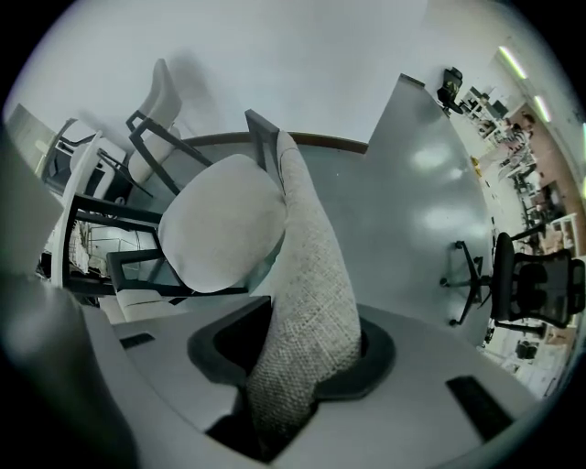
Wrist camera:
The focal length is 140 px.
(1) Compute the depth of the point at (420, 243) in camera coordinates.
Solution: approximately 758 mm
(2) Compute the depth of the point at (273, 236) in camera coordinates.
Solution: approximately 367 mm
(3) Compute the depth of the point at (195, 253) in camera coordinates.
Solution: approximately 336 mm
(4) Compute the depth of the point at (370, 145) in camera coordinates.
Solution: approximately 936 mm
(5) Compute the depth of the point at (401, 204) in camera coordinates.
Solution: approximately 822 mm
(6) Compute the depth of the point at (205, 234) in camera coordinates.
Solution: approximately 346 mm
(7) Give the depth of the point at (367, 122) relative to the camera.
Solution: approximately 657 mm
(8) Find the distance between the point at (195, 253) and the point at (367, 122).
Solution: approximately 1079 mm
